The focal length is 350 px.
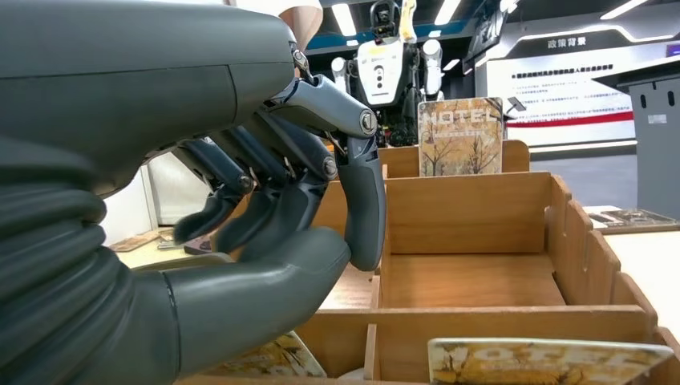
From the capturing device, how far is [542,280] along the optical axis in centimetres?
18.8

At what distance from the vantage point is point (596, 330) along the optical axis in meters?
0.123

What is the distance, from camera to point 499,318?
12.5 centimetres

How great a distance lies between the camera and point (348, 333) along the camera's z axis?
13.5cm

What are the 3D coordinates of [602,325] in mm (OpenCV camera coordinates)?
(93, 46, 122)

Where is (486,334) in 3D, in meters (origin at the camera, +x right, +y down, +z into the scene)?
(0.054, 0.051, 0.127)

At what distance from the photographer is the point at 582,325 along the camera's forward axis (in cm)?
12.3

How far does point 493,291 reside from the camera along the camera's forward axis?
0.608 feet

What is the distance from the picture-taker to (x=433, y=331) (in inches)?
5.09

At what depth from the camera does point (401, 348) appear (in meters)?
0.133

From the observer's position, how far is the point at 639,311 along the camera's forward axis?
119 millimetres
